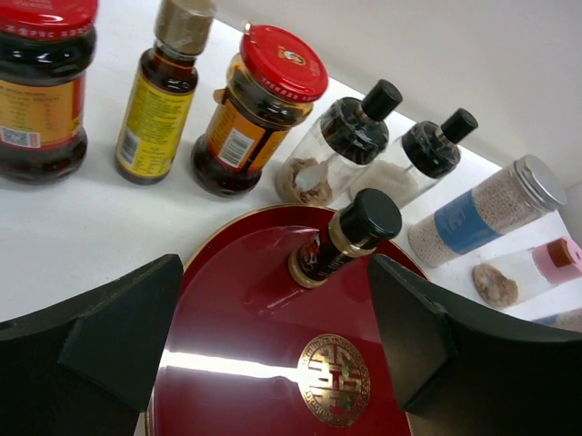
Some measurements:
the small dark black-capped bottle seen at (370, 222) sideways distance from gripper (cm; count right as positive): +6
the red-lidded jar seen at (277, 76) forward offset from the jaw tips along the approach axis (cm): 13
fingertips to the dark-red plate seen at (267, 356) (cm): 15
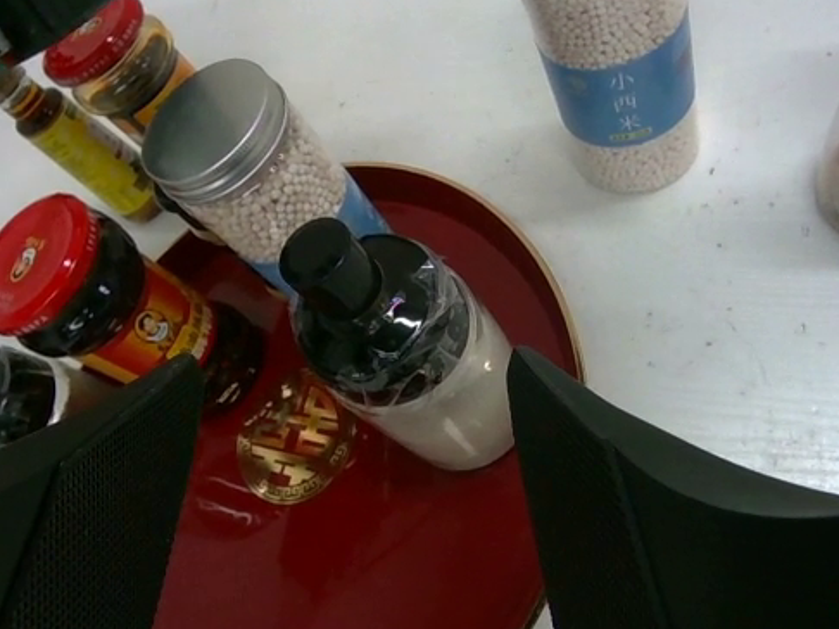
the red-lidded jar seen at (64, 284) sideways distance from gripper (cm; use signs: + is right): -12
the plate seen at (335, 560) forward offset from the jaw tips along the approach axis (cm): 2
fingertips to the blue label seen at (624, 106) (cm): 19
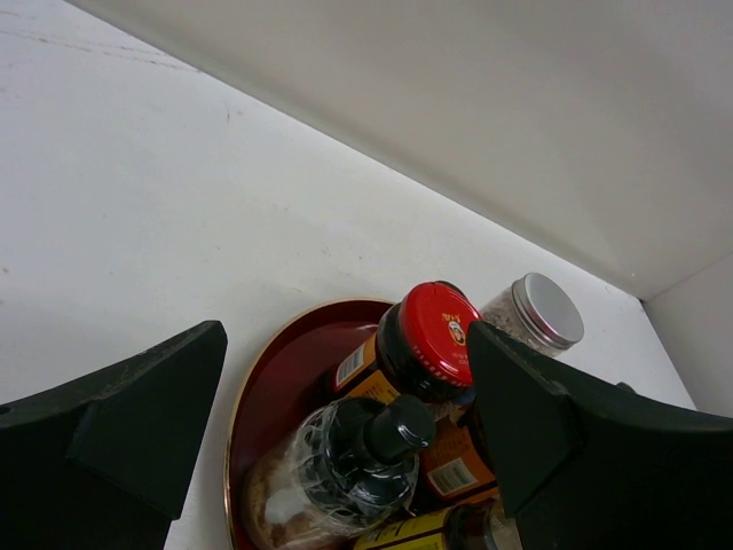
the plate seen at (281, 392) sideways distance from gripper (cm; count right as positive): -5
the red-lidded jar seen at (416, 355) forward offset from the jaw tips along the approach axis (cm): 4
fingertips to the silver-lidded jar seen at (535, 312) (cm): 19
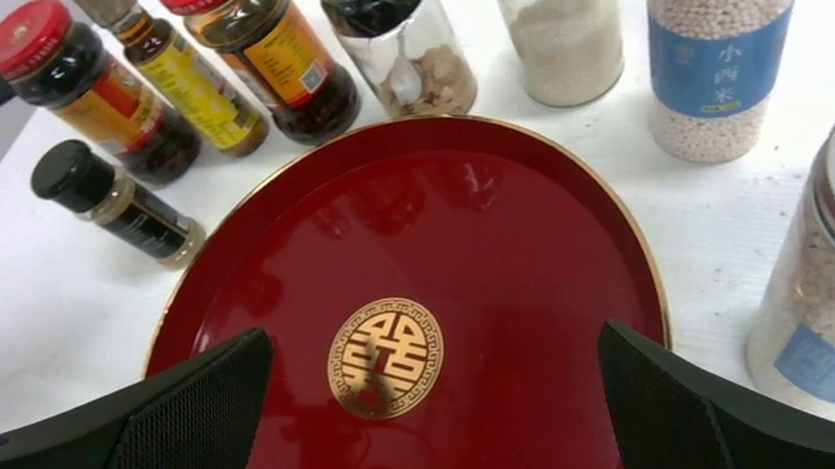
the small bottle seen at (73, 177) sideways distance from gripper (cm; positive means right): -21
the dark-red plate seen at (435, 267) forward offset from the jaw tips along the approach axis (cm): 13
fingertips to the red-lidded jar seen at (54, 60) (cm): 35
